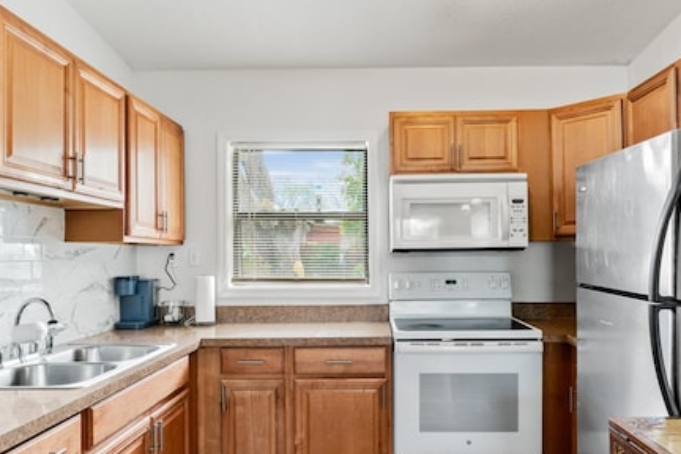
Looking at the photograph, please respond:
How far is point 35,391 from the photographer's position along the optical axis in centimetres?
168

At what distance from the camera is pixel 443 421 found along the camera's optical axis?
8.57ft

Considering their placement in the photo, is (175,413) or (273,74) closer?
(175,413)

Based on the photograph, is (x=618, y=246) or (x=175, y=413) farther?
(x=175, y=413)

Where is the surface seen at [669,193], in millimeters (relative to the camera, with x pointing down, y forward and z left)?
(-101, 1543, -991)

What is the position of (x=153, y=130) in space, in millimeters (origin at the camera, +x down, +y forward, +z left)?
(-518, 2954, 1002)

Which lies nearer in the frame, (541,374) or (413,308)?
(541,374)

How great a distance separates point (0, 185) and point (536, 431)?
2527 mm

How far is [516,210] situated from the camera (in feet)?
9.34

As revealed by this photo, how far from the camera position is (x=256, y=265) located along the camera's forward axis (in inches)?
135

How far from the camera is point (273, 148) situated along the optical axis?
3450 mm

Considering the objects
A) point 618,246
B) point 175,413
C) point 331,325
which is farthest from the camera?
point 331,325

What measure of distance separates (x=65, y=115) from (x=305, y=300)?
5.66 feet

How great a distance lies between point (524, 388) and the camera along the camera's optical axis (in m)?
2.60

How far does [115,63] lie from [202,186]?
0.84m

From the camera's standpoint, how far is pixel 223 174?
341cm

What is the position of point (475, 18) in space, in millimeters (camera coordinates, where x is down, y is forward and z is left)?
(-1049, 2694, -685)

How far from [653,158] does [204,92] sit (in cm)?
268

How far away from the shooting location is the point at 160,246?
3.40m

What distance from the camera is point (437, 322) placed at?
3.12 m

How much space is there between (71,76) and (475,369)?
2.21 meters

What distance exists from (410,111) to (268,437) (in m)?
2.05

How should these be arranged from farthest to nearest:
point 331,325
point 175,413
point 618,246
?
1. point 331,325
2. point 175,413
3. point 618,246
